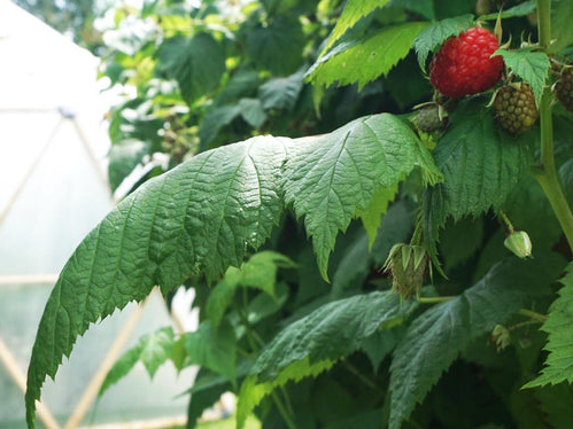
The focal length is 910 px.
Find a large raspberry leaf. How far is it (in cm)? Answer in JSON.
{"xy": [226, 219], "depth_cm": 24.1}
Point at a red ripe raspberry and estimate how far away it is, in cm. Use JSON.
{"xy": [466, 63], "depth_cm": 25.0}
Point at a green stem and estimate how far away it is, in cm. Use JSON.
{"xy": [554, 178], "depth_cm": 25.5}
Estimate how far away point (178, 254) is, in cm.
24.1
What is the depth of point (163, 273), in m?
0.240
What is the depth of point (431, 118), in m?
0.256
